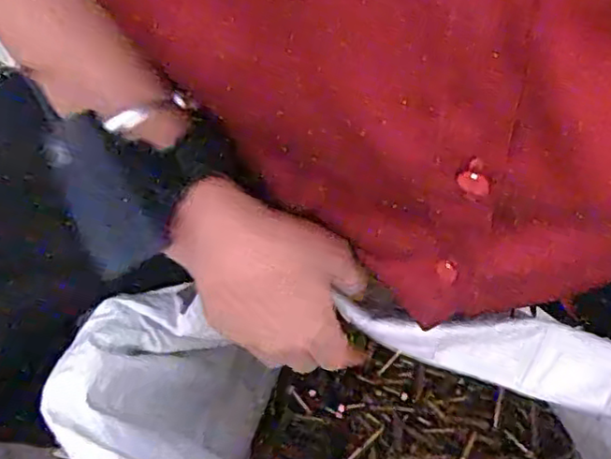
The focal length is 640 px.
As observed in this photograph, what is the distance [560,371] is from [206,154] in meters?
0.243

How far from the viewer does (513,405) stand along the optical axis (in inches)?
23.85

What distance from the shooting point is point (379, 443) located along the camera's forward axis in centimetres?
59.0

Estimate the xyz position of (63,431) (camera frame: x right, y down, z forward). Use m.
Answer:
(-0.128, 0.109, 0.364)

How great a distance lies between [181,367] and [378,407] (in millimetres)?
230

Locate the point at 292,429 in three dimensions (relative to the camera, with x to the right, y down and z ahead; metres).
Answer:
(-0.011, 0.196, 0.629)

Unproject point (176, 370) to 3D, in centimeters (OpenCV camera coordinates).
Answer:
(-8.6, 9.7, 45.2)

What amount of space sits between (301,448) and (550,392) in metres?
0.305

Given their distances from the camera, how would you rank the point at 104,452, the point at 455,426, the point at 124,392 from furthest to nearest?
the point at 455,426 → the point at 124,392 → the point at 104,452

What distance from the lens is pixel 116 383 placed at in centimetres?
39.5

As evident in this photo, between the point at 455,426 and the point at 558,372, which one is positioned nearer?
the point at 558,372

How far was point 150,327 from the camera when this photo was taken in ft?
1.394

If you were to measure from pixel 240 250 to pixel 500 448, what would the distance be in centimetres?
38.3

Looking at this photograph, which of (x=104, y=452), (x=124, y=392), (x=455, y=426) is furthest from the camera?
(x=455, y=426)

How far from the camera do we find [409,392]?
60.6 cm

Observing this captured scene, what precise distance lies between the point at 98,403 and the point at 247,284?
0.365 feet

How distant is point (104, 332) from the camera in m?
0.406

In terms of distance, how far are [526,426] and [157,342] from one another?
14.78 inches

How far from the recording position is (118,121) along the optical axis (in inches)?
13.04

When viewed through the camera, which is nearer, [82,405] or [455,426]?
[82,405]

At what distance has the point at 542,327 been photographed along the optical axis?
1.237ft

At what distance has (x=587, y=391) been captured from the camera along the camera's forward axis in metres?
0.369
